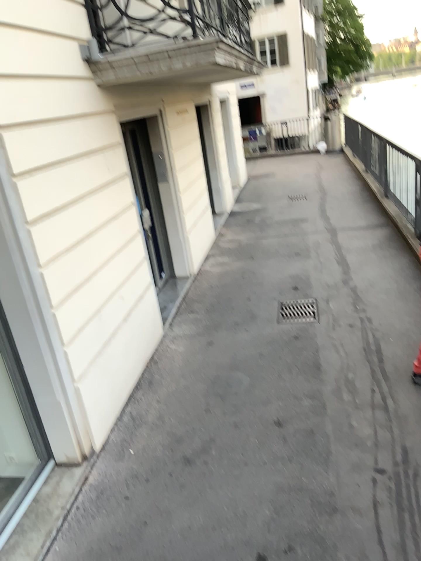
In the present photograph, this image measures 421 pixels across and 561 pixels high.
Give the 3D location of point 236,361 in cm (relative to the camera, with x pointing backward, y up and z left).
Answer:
(-418, -74, -23)

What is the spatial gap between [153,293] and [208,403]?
1603mm

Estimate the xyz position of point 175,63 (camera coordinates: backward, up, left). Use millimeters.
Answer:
(-3666, 1685, 281)

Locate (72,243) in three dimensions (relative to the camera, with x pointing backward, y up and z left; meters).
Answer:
(-3.23, 0.25, 0.96)

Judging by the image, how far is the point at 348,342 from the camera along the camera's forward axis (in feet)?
13.8

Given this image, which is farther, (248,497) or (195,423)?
(195,423)

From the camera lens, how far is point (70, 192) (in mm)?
3246

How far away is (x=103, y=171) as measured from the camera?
381 cm

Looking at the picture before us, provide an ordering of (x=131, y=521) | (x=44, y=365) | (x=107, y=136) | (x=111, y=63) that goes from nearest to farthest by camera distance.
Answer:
(x=131, y=521), (x=44, y=365), (x=111, y=63), (x=107, y=136)

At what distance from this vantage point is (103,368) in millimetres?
3523

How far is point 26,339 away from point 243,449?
5.14 feet

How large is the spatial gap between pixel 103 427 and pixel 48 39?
2713mm

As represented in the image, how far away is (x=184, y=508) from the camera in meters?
2.73

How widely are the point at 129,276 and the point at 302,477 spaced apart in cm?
225

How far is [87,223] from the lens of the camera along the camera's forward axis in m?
3.48

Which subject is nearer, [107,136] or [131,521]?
[131,521]

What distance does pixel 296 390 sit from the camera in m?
3.65

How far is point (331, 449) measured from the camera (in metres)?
3.01

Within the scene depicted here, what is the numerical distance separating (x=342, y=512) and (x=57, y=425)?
1.85 meters

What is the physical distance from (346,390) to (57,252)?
2.32 m

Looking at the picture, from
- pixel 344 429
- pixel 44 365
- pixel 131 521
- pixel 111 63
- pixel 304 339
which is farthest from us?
pixel 304 339

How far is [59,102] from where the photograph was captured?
3.17 m

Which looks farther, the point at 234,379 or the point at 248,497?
the point at 234,379
